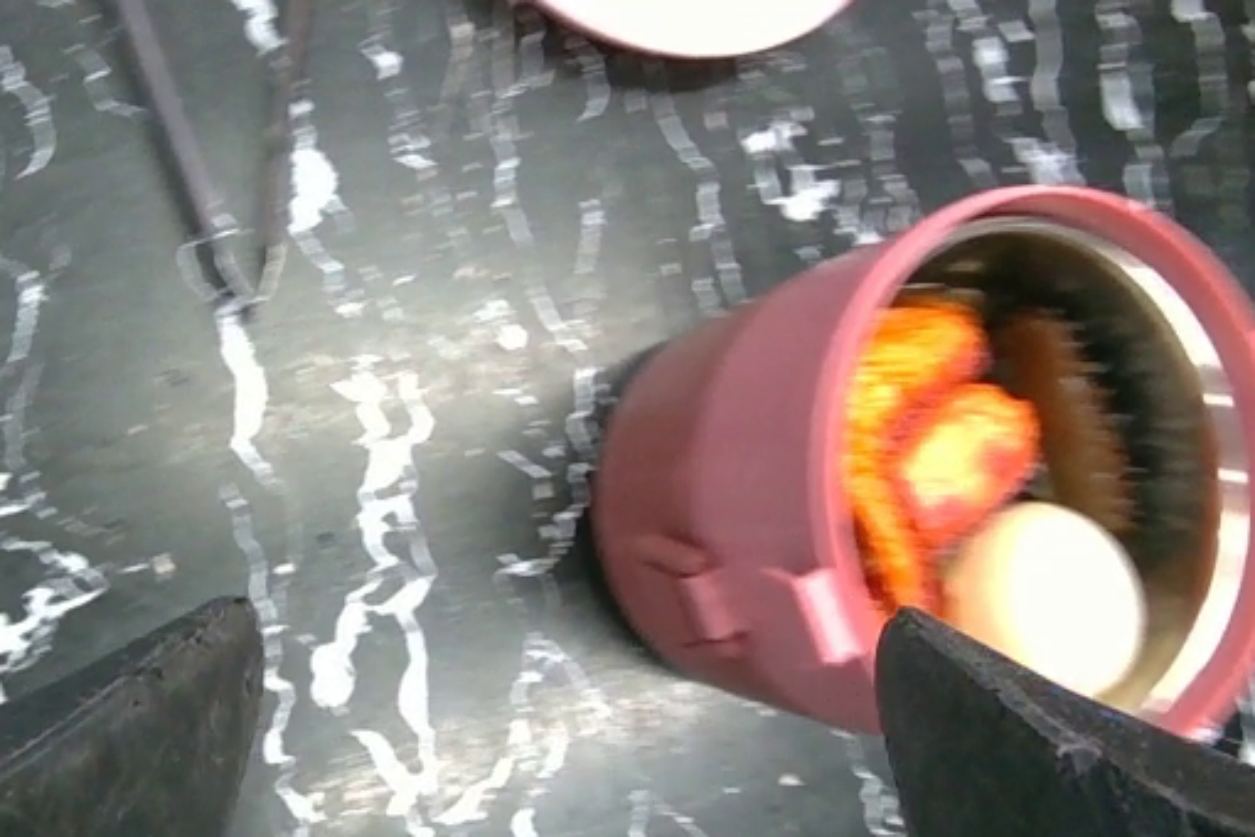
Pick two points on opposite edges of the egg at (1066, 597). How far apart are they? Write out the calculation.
True size: about 5.2 cm
Edge pixels: (965, 542), (1142, 639)
Size in pixels = sqrt((1142 - 965)^2 + (639 - 542)^2) = 202 px
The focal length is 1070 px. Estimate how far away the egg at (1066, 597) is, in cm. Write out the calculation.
Depth = focal length * true size / size in pixels = 1070 * 5.2 / 202 = 27.5 cm
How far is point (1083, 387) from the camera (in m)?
0.300
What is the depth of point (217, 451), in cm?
34.3
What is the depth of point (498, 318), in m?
0.378
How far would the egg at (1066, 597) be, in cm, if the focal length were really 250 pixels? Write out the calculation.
Depth = focal length * true size / size in pixels = 250 * 5.2 / 202 = 6.4 cm
